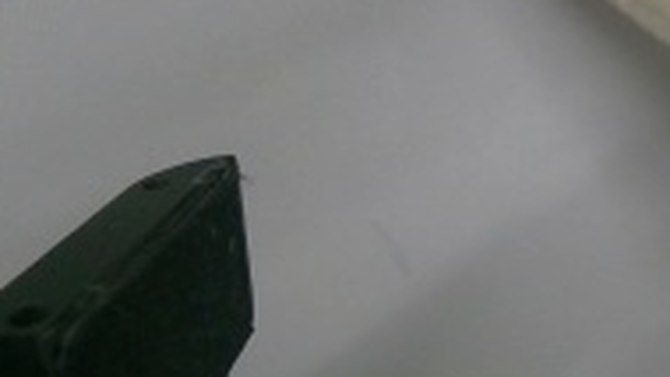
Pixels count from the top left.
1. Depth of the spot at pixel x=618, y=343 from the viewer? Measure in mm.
~140 millimetres
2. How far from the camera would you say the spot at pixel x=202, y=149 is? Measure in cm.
~17.0 centimetres
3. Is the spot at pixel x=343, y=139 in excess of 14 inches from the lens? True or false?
False
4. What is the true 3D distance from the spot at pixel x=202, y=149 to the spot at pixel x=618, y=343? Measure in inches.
~3.7 inches
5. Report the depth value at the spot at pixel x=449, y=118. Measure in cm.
~16.8 centimetres
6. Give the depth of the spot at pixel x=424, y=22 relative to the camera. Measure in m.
~0.181 metres
